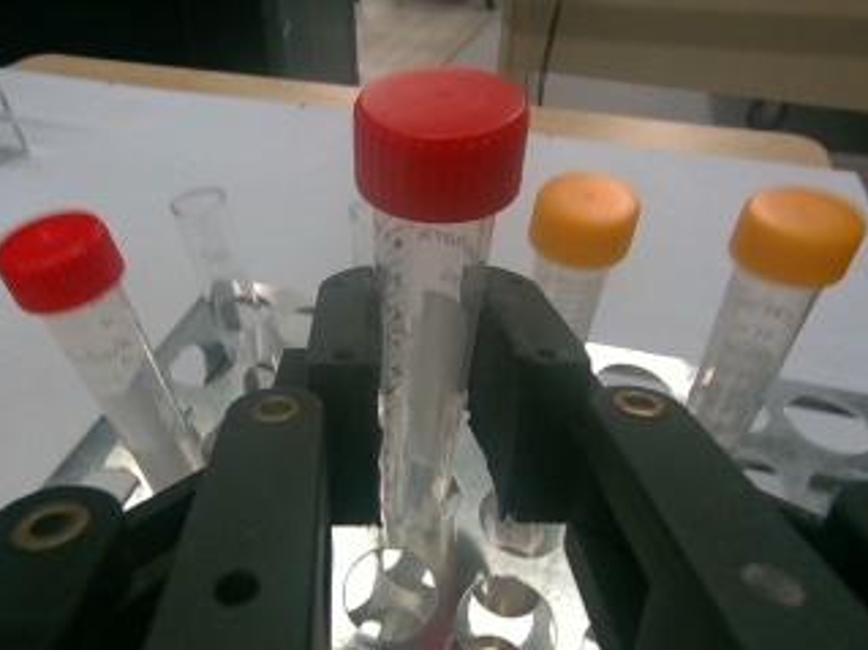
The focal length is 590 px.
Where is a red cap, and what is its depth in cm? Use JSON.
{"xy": [58, 262], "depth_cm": 10.6}
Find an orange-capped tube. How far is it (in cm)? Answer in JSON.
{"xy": [798, 232], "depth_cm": 10.8}
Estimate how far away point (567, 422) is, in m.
0.078
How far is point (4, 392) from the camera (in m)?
0.262
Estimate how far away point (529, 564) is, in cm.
12.1
